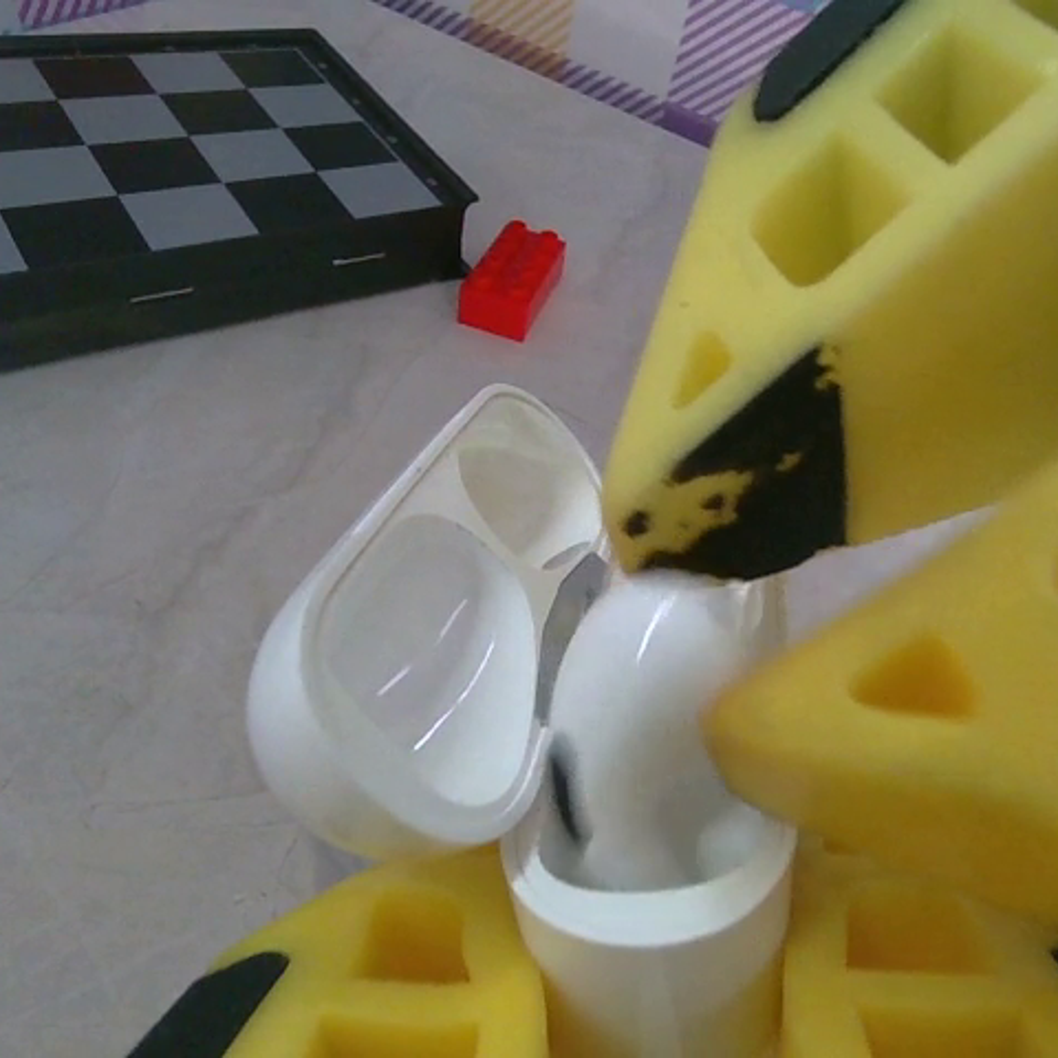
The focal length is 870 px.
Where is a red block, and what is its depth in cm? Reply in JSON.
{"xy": [508, 287], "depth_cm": 39.1}
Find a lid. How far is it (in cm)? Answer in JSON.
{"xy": [400, 737], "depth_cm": 5.7}
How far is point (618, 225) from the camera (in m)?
0.487
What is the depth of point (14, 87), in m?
0.370
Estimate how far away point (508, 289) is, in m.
0.390
